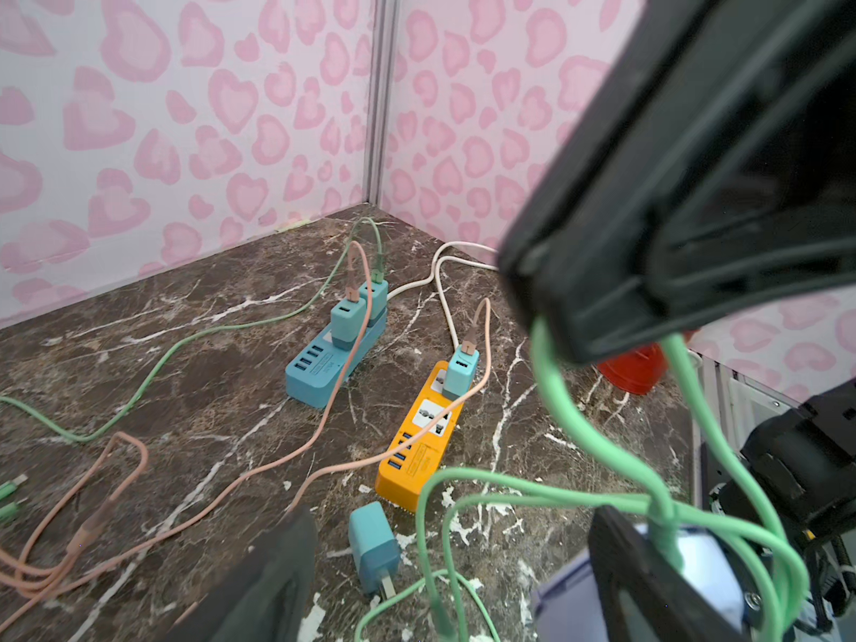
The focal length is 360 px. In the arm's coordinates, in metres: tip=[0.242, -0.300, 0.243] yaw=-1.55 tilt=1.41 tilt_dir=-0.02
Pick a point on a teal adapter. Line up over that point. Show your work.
Teal adapter: pixel (462, 366)
Spot straight below the gripper: (453, 522)
Error right in the image: about 0.045 m
Error up in the image: about 0.230 m
Image right, in the arm's axes = (cos(yaw), sin(yaw)) = (cos(-1.55), sin(-1.55)) = (0.021, -1.000)
Image up, in the arm's axes = (-sin(yaw), cos(yaw)) = (1.000, 0.021)
Move = error right * image right + error up * image up = 0.045 * (0.021, -1.000) + 0.230 * (1.000, 0.021) = (0.231, -0.040) m
Target = tip + move = (0.242, -0.300) + (0.231, -0.040) = (0.473, -0.340) m
Length of the move = sqrt(0.231^2 + (-0.040)^2) = 0.234 m
Lined up to begin with (within 0.02 m)? 0.234 >= 0.02, so no
